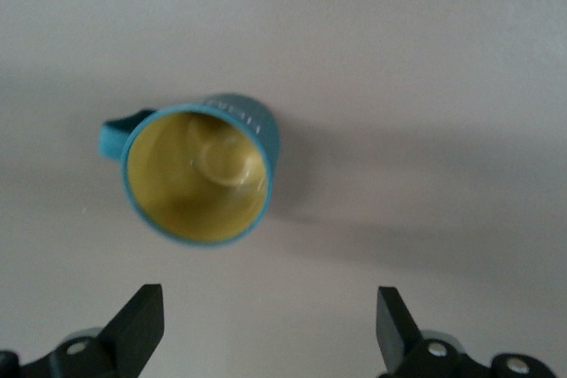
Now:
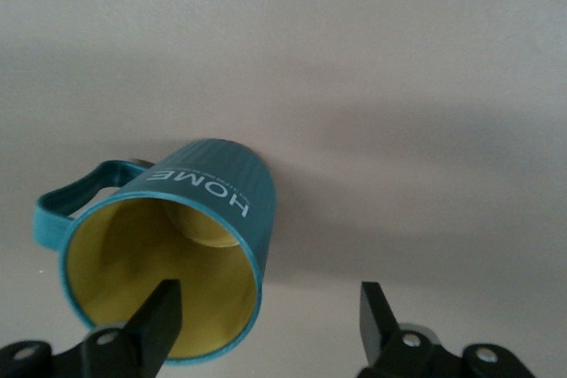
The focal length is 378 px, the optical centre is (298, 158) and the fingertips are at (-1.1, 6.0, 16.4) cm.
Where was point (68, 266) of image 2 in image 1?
[128, 169]
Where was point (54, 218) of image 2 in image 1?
[117, 132]
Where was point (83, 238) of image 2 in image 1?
[139, 145]
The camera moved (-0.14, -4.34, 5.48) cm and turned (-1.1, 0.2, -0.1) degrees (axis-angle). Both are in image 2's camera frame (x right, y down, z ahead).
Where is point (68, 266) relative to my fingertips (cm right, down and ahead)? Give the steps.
In image 1: (128, 169)
Lens distortion: small
Corrected for the turn = (128, 169) rotated by (1.1, -0.2, 0.1) degrees = (126, 161)
Disparity in y = 161 - 266 = -105 px
Pixels from centre = 161 - 158 = 3 px
Depth = (focal length · move down - pixels from centre · move ahead) / disparity = (378 · (-4.34) - 3 · 5.48) / (-105) = (-1640.52 - 16.44) / (-105) = -1656.96 / (-105) = 15.8 cm
Right of the camera = (x - centre x) · depth / focal length = (68 - 298) · 15.8 / 378 = -9.6 cm
Down from the camera = (y - centre y) · depth / focal length = (266 - 158) · 15.8 / 378 = 4.5 cm
From the fingertips = (right, down, depth) - fingertips = (-9.6, 4.5, 15.8) - (-1.1, 6.0, 16.4) = (-8.5, -1.5, -0.6) cm
Between the fingers? no
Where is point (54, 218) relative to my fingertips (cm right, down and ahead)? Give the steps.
In image 1: (117, 132)
Lens distortion: small
Corrected for the turn = (117, 132) rotated by (1.1, -0.2, 0.1) degrees = (115, 124)
Disparity in y = 124 - 218 = -94 px
Pixels from centre = 124 - 158 = -34 px
Depth = (focal length · move down - pixels from centre · move ahead) / disparity = (378 · (-4.34) - (-34) · 5.48) / (-94) = (-1640.52 - (-186.32)) / (-94) = -1454.2 / (-94) = 15.5 cm
Right of the camera ≈ -10.2 cm
Down from the camera ≈ 2.5 cm
From the fingertips = (right, down, depth) - fingertips = (-10.2, 2.5, 15.5) - (-1.1, 6.0, 16.4) = (-9.1, -3.5, -0.9) cm
Between the fingers? no
